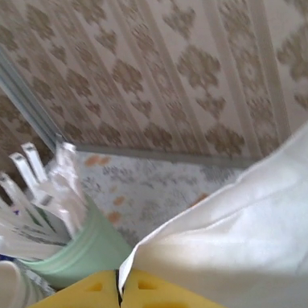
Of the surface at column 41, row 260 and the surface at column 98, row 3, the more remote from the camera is the surface at column 98, row 3.
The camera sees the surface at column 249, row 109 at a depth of 18.3 in.
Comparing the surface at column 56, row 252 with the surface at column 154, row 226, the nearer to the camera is the surface at column 56, row 252.
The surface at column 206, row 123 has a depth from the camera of 20.9 in.
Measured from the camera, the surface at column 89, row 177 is 25.9 in away.
